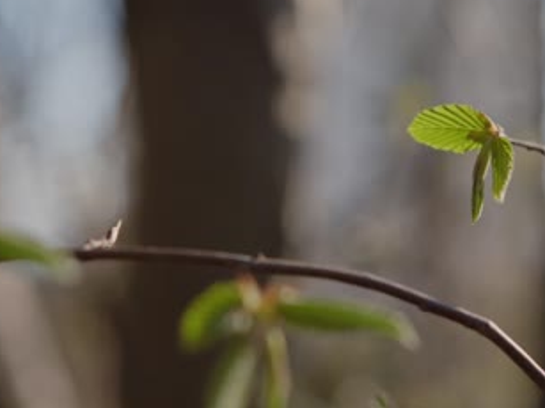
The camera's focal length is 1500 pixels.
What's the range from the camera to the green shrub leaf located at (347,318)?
The camera is 52.6 cm from the green shrub leaf located at (347,318).

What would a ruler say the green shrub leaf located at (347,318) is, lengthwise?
It's about 4.9 cm long.

